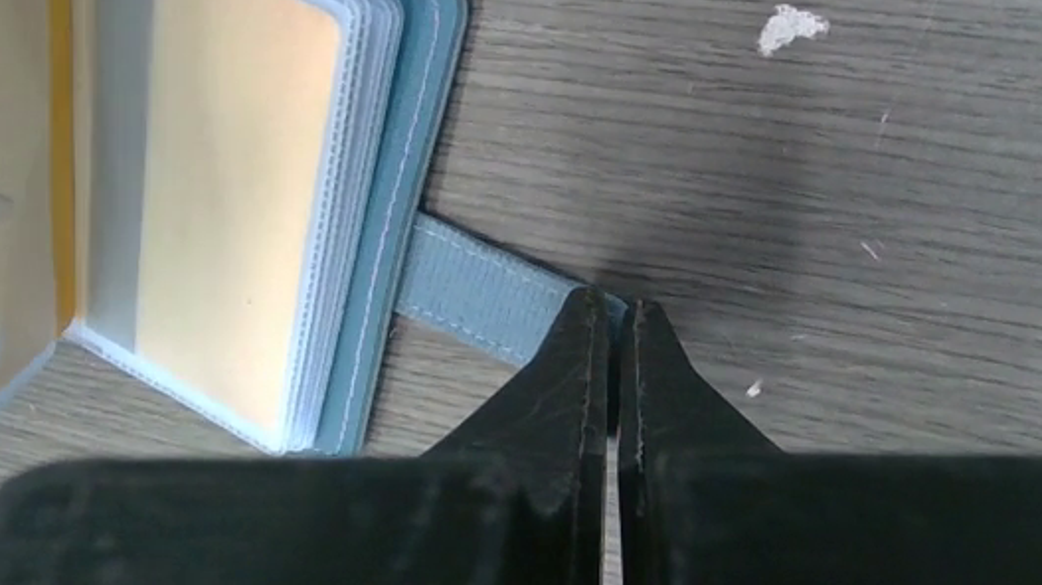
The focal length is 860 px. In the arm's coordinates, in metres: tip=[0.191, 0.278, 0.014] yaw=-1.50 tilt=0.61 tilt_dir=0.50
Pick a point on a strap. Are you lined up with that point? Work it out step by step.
Strap: pixel (475, 291)
Spot straight below the gripper: (622, 314)
Offset right in the image ≈ -0.028 m
Offset up in the image ≈ 0.002 m
Image right, in the arm's axes = (cos(yaw), sin(yaw)) = (cos(-1.50), sin(-1.50)) = (0.071, -0.997)
Image up, in the arm's axes = (-sin(yaw), cos(yaw)) = (0.997, 0.071)
Move = offset right × image right + offset up × image up = -0.028 × (0.071, -0.997) + 0.002 × (0.997, 0.071) = (0.000, 0.028) m
New position = tip + move = (0.191, 0.278) + (0.000, 0.028) = (0.191, 0.306) m
Distance to move = √(0.000² + 0.028²) = 0.028 m
Lined up (within 0.02 m)? 0.028 ≥ 0.02, so no
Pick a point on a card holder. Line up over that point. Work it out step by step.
Card holder: pixel (121, 72)
Spot straight below the gripper: (622, 314)
Offset right in the image ≈ -0.088 m
Offset up in the image ≈ 0.040 m
Image right, in the arm's axes = (cos(yaw), sin(yaw)) = (cos(-1.50), sin(-1.50)) = (0.071, -0.997)
Image up, in the arm's axes = (-sin(yaw), cos(yaw)) = (0.997, 0.071)
Move = offset right × image right + offset up × image up = -0.088 × (0.071, -0.997) + 0.040 × (0.997, 0.071) = (0.034, 0.091) m
New position = tip + move = (0.191, 0.278) + (0.034, 0.091) = (0.225, 0.369) m
Distance to move = √(0.034² + 0.091²) = 0.097 m
Lined up to begin with (within 0.02 m)? 0.097 ≥ 0.02, so no
